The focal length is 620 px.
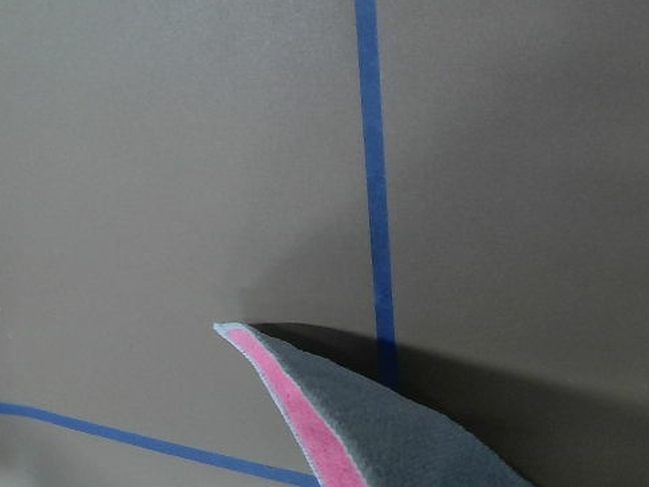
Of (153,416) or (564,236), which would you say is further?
(153,416)

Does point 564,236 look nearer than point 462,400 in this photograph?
Yes

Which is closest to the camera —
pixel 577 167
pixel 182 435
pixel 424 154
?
pixel 577 167

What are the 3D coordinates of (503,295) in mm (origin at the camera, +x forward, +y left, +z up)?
(281, -83, -24)

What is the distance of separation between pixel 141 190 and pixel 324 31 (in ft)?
0.500

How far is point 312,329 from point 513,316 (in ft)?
0.366

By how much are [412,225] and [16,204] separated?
28.8 cm

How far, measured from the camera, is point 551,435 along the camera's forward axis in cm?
28.6

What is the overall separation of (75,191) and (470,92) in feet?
0.856

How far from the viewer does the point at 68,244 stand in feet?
1.374

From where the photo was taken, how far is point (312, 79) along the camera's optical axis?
30.1cm

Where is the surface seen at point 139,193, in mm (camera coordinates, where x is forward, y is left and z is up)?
(376, 110, 30)

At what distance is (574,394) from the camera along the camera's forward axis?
276 mm

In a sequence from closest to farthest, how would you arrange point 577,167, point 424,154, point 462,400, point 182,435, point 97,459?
point 577,167 < point 424,154 < point 462,400 < point 182,435 < point 97,459

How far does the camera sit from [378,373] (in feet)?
1.069

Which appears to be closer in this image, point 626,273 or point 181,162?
point 626,273

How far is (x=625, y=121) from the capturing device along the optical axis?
240 mm

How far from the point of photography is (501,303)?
28.3 cm

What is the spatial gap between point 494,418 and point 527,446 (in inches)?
0.81

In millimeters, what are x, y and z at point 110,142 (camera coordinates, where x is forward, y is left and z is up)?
(376, 127, 60)

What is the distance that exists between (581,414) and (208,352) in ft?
0.718

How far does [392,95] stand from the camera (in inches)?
11.17

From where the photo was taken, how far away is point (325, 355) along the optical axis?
339 mm
